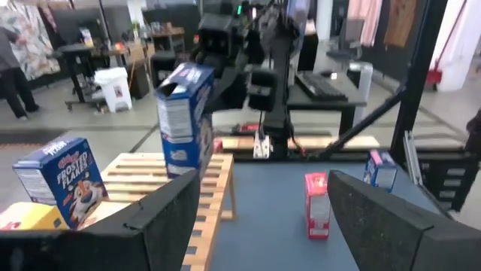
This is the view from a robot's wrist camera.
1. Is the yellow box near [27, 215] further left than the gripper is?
yes
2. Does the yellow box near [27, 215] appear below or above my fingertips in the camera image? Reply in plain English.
The yellow box near [27, 215] appears below the fingertips in the camera image.
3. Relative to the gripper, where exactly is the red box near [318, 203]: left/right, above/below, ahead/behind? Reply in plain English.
Relative to the jaws and in their own frame, the red box near [318, 203] is 133 mm to the right, 219 mm down and 295 mm forward.
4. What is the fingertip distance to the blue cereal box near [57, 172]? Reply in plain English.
The distance from the fingertips to the blue cereal box near [57, 172] is 294 mm.
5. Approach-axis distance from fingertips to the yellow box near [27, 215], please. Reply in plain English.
The fingertips would come level with the yellow box near [27, 215] after a forward move of 62 mm.
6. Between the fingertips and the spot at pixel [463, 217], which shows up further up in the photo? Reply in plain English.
The fingertips are further up in the photo.
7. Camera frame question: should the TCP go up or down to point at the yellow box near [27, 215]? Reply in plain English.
In the gripper's camera frame, the direction toward the yellow box near [27, 215] is down.
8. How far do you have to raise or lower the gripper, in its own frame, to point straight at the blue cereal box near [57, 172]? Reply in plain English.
The up/down move of the end effector in its own frame that lines it up with the blue cereal box near [57, 172] is 83 mm down.
